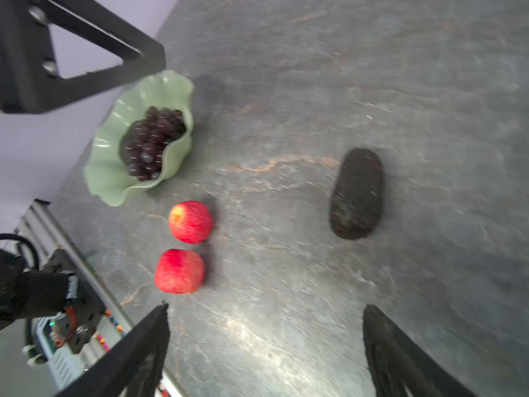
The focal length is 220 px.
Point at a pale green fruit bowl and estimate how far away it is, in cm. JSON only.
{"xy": [165, 90], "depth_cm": 40.0}
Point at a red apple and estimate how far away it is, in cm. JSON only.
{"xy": [179, 277], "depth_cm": 24.9}
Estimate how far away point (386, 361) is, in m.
0.08
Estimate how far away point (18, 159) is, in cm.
51.6
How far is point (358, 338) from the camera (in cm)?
20.5
